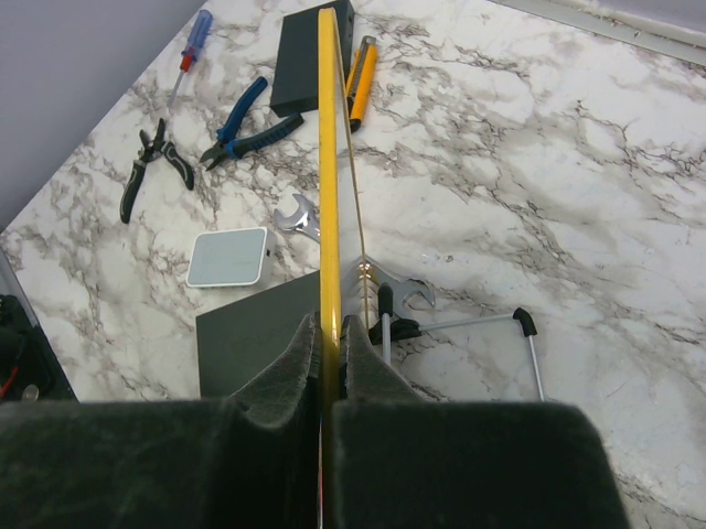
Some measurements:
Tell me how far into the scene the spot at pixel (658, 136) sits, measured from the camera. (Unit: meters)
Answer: 0.392 meters
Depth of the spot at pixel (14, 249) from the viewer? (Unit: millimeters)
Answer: 699 millimeters
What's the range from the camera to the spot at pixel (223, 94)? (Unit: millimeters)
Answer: 638 millimeters
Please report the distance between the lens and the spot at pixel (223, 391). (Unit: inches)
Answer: 17.2 inches
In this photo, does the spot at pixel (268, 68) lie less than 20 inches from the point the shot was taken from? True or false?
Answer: False
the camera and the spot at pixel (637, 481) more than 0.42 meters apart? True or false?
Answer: False
